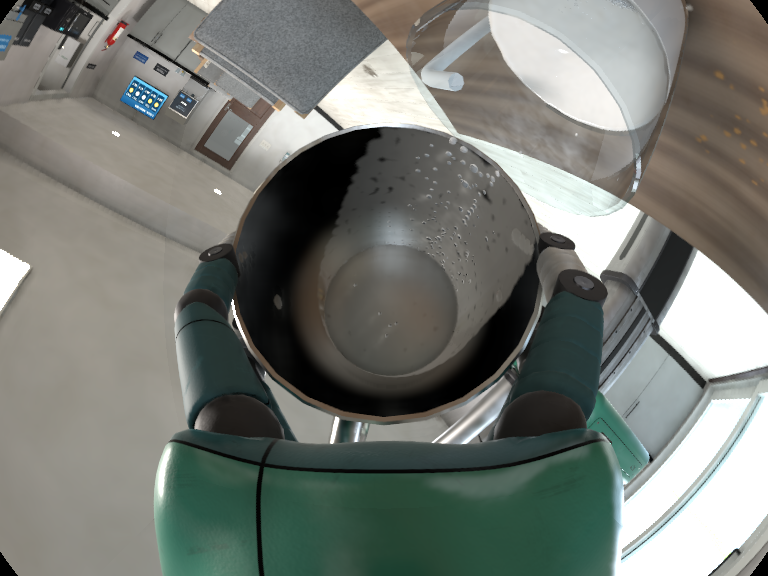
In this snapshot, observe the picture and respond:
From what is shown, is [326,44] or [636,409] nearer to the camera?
[326,44]

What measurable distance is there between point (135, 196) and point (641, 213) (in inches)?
129.30

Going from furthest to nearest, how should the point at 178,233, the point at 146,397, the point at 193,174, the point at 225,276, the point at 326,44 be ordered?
the point at 193,174, the point at 178,233, the point at 146,397, the point at 326,44, the point at 225,276

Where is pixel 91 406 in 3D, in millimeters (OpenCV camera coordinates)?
(-1335, 541, 690)

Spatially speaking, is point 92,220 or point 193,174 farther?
point 193,174

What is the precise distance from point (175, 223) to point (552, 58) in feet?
9.86

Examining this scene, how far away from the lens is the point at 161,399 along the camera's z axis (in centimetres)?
107.2

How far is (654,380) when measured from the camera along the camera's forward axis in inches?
61.21

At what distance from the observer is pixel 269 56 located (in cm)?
49.8

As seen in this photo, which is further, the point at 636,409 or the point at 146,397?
the point at 636,409

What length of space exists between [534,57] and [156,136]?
5419mm

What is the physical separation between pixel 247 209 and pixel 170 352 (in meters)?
1.82

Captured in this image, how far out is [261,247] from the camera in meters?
0.13

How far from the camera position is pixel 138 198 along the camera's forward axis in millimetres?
1809

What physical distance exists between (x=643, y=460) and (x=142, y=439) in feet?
5.61

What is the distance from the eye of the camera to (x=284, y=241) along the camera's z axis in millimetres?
150

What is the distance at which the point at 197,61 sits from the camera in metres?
2.48

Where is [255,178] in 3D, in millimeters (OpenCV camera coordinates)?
(-2427, -2068, 4649)

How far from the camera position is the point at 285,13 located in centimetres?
42.9

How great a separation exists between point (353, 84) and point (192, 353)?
3.29m

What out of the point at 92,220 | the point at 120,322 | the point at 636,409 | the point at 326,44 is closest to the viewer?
the point at 326,44

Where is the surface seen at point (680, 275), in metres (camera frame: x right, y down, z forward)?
(0.718, -0.030, 0.406)

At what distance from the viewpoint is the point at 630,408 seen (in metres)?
1.62
